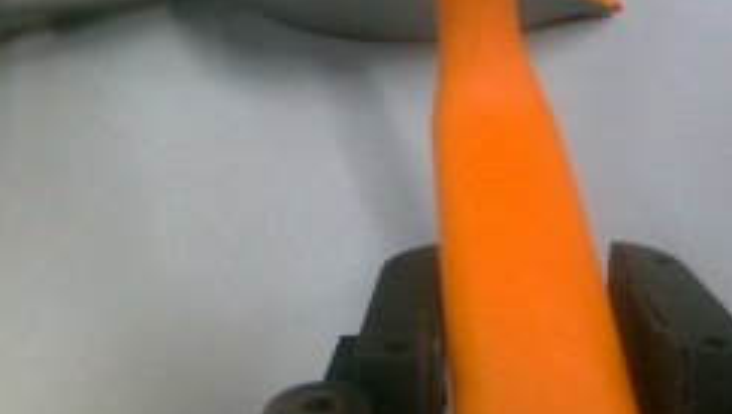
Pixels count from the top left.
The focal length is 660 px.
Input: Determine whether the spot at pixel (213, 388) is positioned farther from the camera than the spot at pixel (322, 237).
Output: No
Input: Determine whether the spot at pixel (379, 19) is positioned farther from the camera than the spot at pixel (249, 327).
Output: Yes
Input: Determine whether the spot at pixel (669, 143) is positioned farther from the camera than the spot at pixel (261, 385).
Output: Yes
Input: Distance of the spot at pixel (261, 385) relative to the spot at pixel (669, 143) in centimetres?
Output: Best guess: 13.5 cm.
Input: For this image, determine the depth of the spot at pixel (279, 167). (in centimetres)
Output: About 21.1 cm.
